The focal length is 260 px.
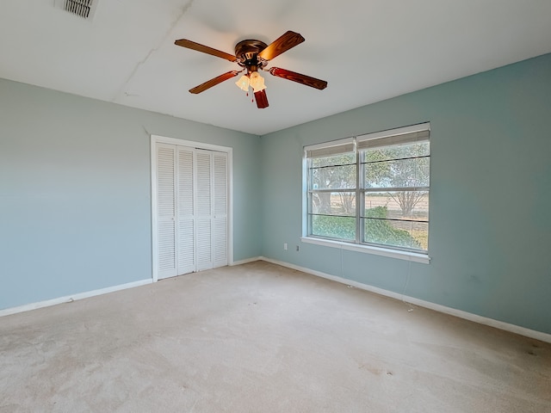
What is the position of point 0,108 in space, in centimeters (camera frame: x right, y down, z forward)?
(-286, -102, 266)

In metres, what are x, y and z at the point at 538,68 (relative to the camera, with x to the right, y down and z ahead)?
(2.29, -1.20, 2.22)

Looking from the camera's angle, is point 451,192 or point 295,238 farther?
point 295,238

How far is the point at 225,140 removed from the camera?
176 inches

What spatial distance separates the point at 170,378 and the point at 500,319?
9.70 ft

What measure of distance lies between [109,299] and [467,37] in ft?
14.4

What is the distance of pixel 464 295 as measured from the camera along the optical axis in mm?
2645

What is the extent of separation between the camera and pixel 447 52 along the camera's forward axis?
2162 mm

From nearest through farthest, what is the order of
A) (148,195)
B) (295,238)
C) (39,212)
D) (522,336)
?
1. (522,336)
2. (39,212)
3. (148,195)
4. (295,238)

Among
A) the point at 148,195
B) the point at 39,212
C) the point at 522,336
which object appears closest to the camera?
the point at 522,336

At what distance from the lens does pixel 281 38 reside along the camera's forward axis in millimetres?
1602

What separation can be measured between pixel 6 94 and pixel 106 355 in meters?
2.87

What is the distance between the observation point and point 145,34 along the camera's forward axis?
1.94 m

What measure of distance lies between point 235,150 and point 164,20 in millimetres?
2853

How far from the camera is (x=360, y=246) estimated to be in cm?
345

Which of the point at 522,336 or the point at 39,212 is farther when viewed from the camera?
the point at 39,212

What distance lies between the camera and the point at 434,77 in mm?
2611

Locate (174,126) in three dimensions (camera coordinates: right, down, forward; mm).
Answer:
(-1530, -1217, 3861)

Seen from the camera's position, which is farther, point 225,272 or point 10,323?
point 225,272

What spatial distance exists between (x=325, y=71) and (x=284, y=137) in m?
2.03

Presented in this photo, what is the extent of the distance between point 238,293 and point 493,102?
343 centimetres

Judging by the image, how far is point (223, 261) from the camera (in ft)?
15.1

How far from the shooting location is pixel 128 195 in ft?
11.4
